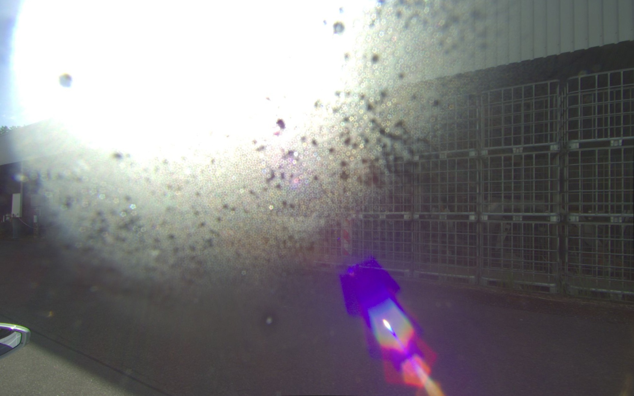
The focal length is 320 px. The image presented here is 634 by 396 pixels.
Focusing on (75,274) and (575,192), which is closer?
(575,192)

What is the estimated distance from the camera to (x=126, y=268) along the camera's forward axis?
8.04m

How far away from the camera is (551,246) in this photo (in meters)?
6.15

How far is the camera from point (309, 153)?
19343mm

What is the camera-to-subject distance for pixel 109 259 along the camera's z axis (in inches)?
368

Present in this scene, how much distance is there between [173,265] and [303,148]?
37.5 feet

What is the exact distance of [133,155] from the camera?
22.4 metres

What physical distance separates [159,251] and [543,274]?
10.5 metres

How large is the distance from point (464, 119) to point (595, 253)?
3514 millimetres

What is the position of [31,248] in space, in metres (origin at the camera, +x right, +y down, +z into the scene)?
(-10.29, 1.54, 11.67)

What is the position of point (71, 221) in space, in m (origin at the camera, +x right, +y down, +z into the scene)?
(-9.87, 0.69, 13.01)

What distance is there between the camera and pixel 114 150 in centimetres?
2179

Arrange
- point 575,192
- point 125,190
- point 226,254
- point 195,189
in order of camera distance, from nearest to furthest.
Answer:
point 575,192 → point 226,254 → point 195,189 → point 125,190

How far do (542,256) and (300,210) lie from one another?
9.55m

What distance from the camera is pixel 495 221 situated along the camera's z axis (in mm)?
5776

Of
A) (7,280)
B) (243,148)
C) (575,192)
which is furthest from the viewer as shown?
(243,148)

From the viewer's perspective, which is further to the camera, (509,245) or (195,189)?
(195,189)

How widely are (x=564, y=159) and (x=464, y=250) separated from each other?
8.02 feet

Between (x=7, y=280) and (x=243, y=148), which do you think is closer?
(x=7, y=280)

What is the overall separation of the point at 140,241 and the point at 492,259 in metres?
12.2

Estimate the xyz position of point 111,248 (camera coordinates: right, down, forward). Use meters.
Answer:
(-7.22, 1.50, 11.34)

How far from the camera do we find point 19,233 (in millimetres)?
15984

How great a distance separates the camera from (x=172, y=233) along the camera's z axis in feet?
40.4
